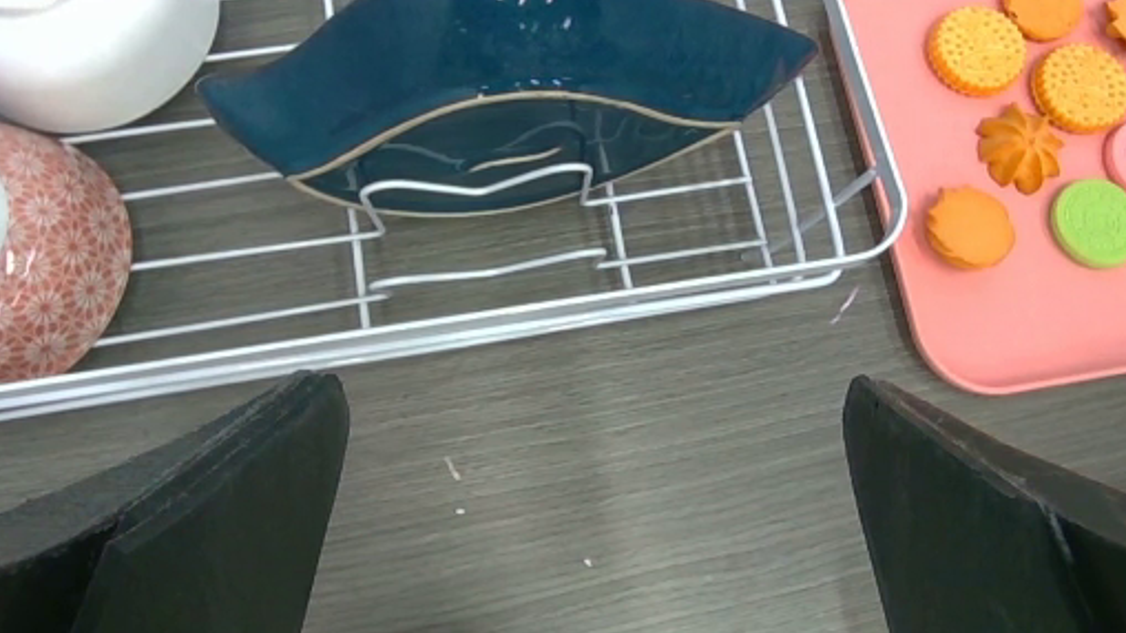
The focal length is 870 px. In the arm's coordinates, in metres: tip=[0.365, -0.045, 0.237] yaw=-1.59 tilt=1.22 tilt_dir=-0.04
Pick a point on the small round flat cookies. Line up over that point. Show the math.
Small round flat cookies: at (1098, 87)
Going straight down, the gripper lands at: (560, 511)
Error right in the picture ~ 0.258 m
Error up in the picture ~ 0.200 m
Picture right, in the arm's axes = (cos(yaw), sin(yaw)) = (cos(-1.59), sin(-1.59)) = (-0.019, -1.000)
Picture up, in the arm's axes = (-sin(yaw), cos(yaw)) = (1.000, -0.019)
Move = error right * picture right + error up * picture up = 0.258 * (-0.019, -1.000) + 0.200 * (1.000, -0.019) = (0.195, -0.262) m
Goal = tip + move = (0.365, -0.045) + (0.195, -0.262) = (0.560, -0.307) m
Length of the move = sqrt(0.195**2 + (-0.262)**2) = 0.327 m
Lined up to begin with (within 0.02 m)? 0.327 >= 0.02, so no
